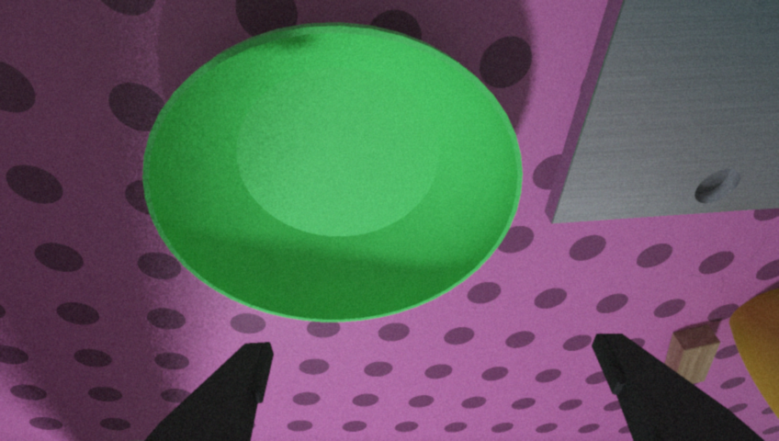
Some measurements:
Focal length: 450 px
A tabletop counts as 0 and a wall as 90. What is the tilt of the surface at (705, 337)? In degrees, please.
90
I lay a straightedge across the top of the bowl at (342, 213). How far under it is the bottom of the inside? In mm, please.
34
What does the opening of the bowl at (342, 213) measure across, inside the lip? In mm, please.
137
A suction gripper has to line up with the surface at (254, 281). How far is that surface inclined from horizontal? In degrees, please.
63
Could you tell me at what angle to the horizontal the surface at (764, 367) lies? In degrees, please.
84
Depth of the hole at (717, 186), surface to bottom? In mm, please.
8
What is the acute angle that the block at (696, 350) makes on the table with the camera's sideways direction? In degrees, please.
74
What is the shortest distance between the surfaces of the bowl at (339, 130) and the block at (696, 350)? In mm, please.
219
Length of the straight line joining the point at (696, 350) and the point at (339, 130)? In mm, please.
307
